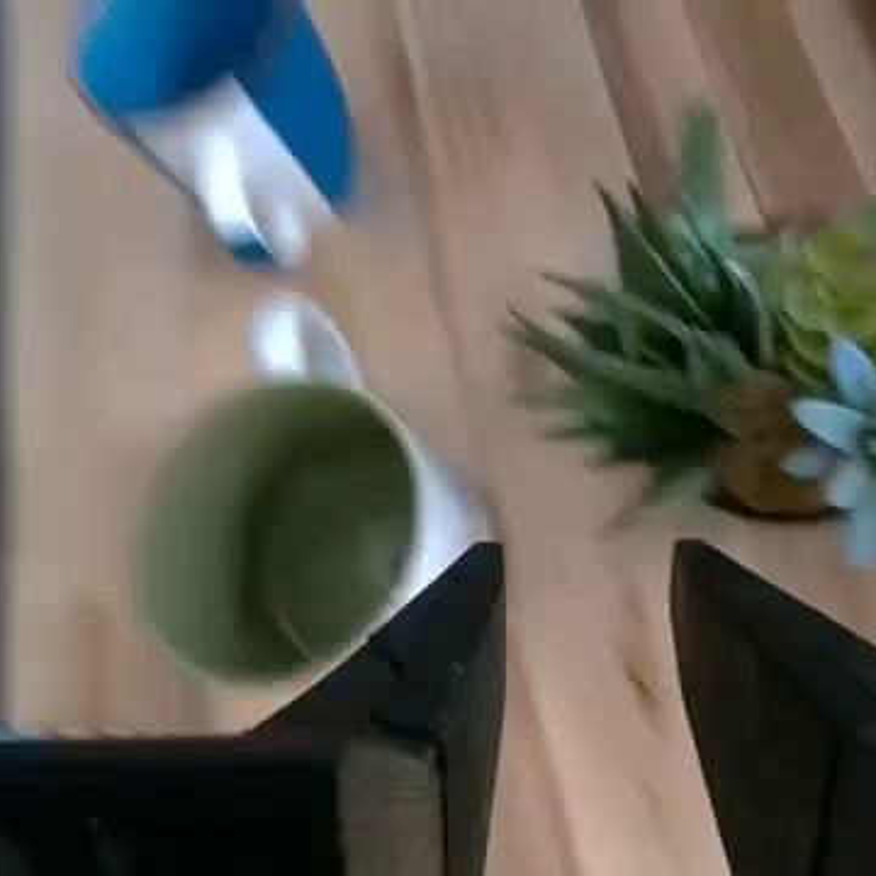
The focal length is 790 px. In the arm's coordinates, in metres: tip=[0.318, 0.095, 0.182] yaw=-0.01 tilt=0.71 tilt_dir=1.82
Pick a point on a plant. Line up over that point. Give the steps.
Plant: at (775, 366)
Where the gripper would land: (664, 654)
Error right in the picture ≈ 0.039 m
Error up in the picture ≈ 0.073 m
Picture right, in the arm's axes = (cos(yaw), sin(yaw)) = (cos(-0.01), sin(-0.01)) = (1.000, -0.010)
Picture up, in the arm's axes = (-sin(yaw), cos(yaw)) = (0.010, 1.000)
Move = error right × picture right + error up × picture up = 0.039 × (1.000, -0.010) + 0.073 × (0.010, 1.000) = (0.040, 0.073) m
Goal = tip + move = (0.318, 0.095) + (0.040, 0.073) = (0.358, 0.168) m
Distance to move = √(0.040² + 0.073²) = 0.083 m
Lined up before the move (within 0.02 m)? 0.083 ≥ 0.02, so no
